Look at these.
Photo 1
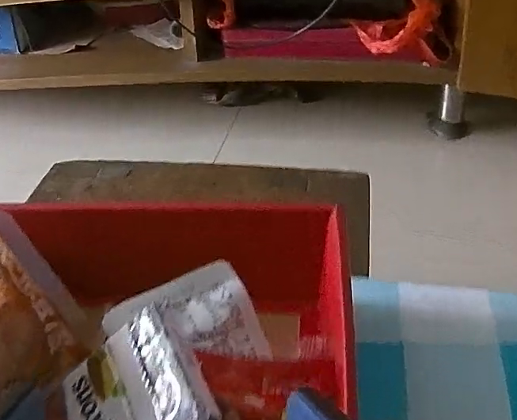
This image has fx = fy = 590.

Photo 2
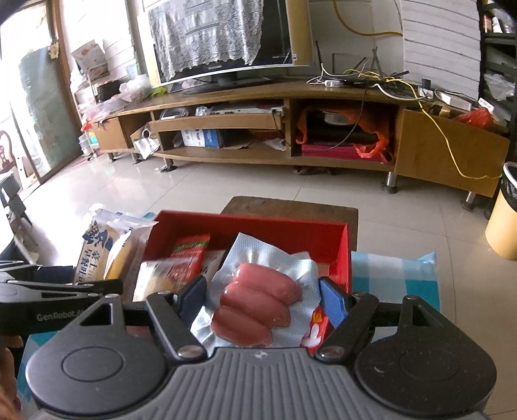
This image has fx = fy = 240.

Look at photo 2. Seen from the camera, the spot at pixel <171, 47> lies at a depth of 90.5 centimetres.
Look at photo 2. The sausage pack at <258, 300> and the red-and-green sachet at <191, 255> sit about 21.8 centimetres from each other.
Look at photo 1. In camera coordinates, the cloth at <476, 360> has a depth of 29.3 centimetres.
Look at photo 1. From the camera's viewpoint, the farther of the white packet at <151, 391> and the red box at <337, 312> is the red box.
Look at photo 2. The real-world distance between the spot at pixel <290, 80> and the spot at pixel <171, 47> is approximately 63.4 centimetres.
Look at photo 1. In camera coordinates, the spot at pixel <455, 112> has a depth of 90.3 centimetres.
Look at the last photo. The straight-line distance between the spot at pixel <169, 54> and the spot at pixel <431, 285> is 135.9 centimetres.
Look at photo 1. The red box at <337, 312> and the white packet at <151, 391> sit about 8.7 centimetres from each other.
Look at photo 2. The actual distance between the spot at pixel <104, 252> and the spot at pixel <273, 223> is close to 20.7 centimetres.
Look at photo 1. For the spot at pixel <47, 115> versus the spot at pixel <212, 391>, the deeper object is the spot at pixel <47, 115>.
